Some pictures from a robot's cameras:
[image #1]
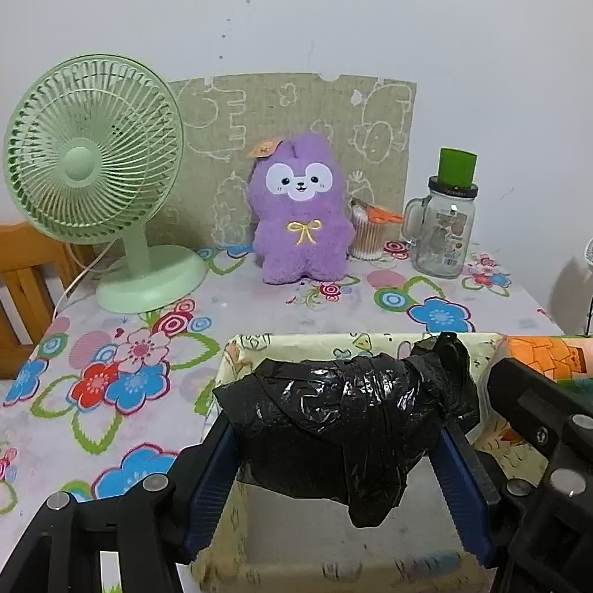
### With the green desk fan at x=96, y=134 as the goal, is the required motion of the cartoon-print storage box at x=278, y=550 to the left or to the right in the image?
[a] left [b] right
a

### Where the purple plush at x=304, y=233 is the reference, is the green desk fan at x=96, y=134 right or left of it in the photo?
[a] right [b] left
b

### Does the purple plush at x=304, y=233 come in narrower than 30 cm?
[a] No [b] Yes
b

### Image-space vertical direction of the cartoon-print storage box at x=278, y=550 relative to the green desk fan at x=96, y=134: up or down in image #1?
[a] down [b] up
a

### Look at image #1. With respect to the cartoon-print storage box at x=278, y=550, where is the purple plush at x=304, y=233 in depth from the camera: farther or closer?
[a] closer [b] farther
b

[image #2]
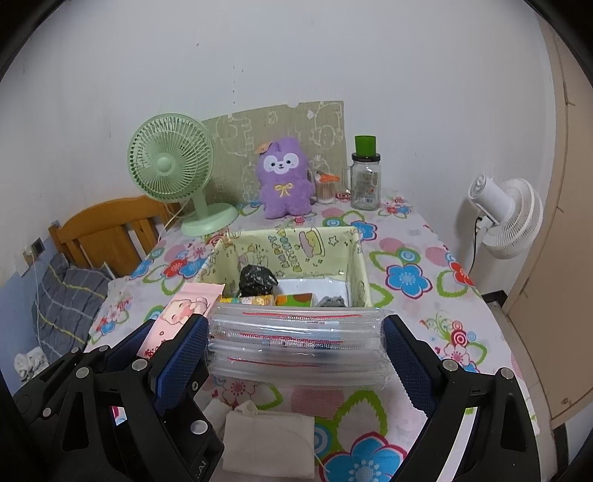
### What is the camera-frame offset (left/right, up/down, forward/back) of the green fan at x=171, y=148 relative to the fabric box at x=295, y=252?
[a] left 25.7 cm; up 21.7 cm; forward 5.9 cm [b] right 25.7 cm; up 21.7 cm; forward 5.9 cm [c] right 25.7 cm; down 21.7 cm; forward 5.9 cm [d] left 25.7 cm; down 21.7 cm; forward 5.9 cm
a

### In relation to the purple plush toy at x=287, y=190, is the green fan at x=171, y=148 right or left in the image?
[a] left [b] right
a

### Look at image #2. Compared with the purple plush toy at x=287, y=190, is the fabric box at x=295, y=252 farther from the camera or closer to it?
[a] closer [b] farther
a

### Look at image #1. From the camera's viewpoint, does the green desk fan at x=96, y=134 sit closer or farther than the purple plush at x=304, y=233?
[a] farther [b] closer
b

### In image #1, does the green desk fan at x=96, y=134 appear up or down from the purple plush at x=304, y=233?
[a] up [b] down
a

